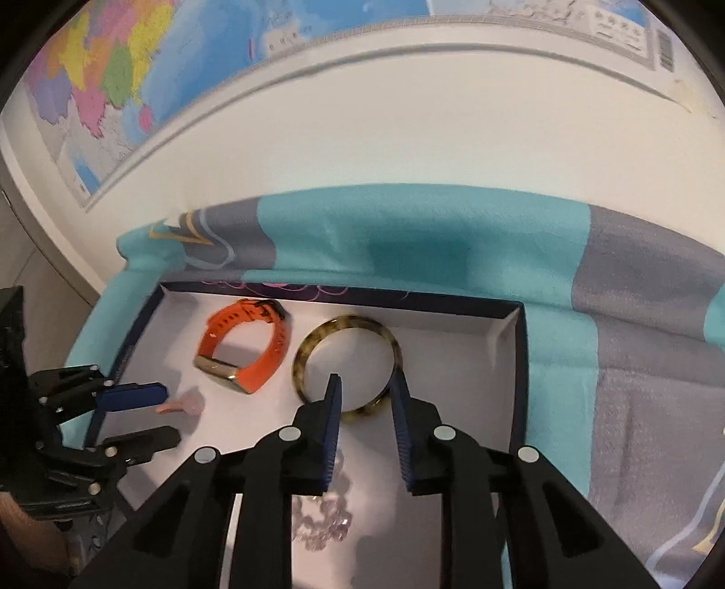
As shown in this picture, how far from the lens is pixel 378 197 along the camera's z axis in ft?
0.590

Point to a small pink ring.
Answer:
(184, 404)

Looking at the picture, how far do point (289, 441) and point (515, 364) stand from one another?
0.101 metres

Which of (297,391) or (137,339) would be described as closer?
(297,391)

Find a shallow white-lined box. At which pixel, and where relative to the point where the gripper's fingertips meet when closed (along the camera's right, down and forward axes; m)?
[453,345], offset (0.047, -0.019, 0.015)

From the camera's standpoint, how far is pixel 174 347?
20.1 centimetres

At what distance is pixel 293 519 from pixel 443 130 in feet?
0.762

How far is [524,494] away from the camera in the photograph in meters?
0.051

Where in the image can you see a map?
(136, 68)

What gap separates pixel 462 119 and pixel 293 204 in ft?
0.464

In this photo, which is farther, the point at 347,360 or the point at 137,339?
the point at 137,339

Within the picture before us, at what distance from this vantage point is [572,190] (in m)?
0.128

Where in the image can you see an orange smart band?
[245,349]

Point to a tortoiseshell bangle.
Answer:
[349, 358]

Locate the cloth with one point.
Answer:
(635, 363)

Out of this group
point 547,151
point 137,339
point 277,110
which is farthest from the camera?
point 137,339

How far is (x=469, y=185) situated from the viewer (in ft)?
0.523

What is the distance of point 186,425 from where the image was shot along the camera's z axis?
0.507 ft

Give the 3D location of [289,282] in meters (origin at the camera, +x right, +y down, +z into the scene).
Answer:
(-0.045, -0.018, 0.162)

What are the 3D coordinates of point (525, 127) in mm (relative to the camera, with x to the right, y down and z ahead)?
(93, -107, 113)

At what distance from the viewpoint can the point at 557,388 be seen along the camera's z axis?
0.114 m

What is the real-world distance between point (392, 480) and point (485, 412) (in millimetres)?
55

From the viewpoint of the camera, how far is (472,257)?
0.584 feet
